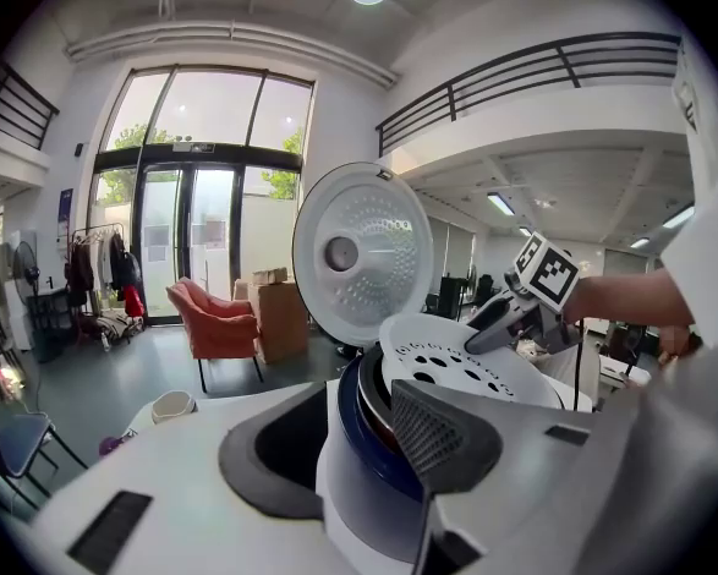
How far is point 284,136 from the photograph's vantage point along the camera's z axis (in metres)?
2.345

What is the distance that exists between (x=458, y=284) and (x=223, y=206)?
4.645 m

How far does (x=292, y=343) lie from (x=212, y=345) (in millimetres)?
833

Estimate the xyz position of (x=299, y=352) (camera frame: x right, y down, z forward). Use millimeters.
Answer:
(-675, 737, 1960)

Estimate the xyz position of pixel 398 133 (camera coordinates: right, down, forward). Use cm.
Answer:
(66.9, -264.7, 262.7)

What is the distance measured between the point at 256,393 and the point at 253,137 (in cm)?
331.9

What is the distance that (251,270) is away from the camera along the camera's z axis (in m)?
2.564

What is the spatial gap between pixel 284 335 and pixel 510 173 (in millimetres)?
3795

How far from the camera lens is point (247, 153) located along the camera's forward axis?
2.142 metres

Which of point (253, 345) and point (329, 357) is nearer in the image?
point (253, 345)

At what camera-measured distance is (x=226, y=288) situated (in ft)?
7.910

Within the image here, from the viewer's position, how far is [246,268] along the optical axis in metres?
2.517

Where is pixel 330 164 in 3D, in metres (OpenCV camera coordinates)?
(-0.447, -1.967, 2.634)

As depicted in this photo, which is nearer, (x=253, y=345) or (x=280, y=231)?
(x=253, y=345)

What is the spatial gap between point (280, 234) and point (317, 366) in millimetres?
2027

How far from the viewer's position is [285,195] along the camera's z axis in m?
2.597

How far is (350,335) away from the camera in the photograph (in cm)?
24.7

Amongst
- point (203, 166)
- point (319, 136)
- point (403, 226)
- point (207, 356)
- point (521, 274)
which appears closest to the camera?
point (521, 274)

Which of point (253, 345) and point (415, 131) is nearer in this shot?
point (253, 345)

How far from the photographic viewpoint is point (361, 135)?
9.020 ft

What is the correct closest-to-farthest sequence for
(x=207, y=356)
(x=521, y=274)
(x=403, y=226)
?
(x=521, y=274)
(x=403, y=226)
(x=207, y=356)

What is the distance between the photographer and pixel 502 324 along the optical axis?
0.214 m

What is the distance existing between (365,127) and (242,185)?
232.6 cm
